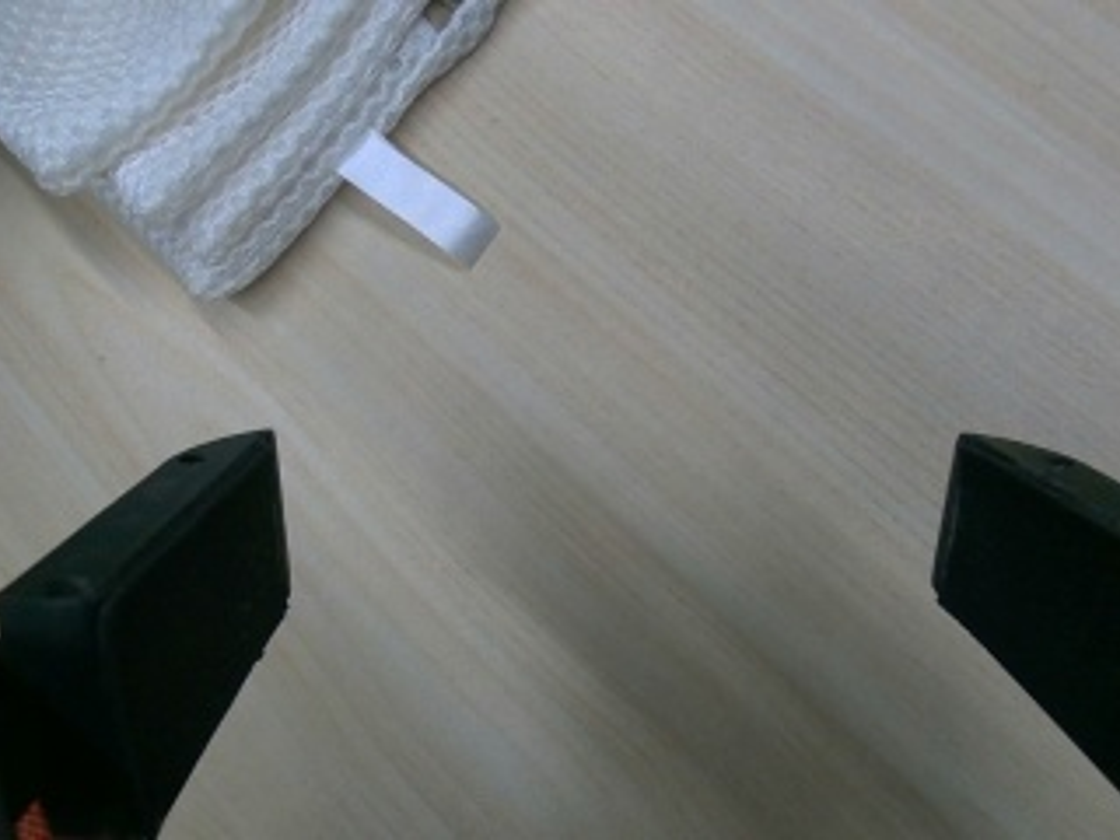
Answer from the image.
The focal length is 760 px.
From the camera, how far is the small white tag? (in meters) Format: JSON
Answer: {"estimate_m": 0.150}
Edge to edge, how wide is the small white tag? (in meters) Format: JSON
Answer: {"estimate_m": 0.011}
